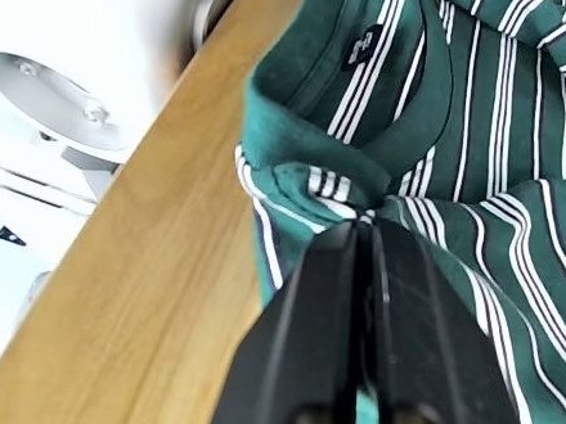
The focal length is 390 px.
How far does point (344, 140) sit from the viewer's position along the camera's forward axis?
5.71 inches

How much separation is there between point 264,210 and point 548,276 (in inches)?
4.15

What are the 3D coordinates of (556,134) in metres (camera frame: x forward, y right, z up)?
(0.175, 0.133, 0.038)

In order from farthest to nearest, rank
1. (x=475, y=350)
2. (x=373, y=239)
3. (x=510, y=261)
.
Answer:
(x=510, y=261), (x=373, y=239), (x=475, y=350)

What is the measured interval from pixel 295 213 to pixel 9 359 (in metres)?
0.083

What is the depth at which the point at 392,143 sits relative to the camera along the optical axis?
148 millimetres

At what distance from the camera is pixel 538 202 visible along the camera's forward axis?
14.7cm

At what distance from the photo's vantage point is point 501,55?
0.610ft

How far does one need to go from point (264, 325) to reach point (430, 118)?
127 mm

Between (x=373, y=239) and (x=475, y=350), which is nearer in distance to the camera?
(x=475, y=350)

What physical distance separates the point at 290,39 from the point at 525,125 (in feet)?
0.389

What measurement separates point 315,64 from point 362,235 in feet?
0.275

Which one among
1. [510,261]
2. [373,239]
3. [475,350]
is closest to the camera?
[475,350]

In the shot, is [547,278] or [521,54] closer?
[547,278]

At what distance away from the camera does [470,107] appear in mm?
171

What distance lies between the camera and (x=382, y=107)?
153 mm

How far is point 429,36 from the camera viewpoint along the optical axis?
0.168 metres

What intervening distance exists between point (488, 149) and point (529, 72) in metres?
0.060

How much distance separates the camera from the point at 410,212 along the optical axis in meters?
0.126

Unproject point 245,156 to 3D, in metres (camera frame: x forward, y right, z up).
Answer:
(0.115, -0.011, 0.016)

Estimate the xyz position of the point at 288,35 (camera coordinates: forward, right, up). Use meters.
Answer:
(0.141, 0.002, 0.064)

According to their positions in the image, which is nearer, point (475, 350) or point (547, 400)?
point (475, 350)

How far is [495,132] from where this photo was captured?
168 millimetres
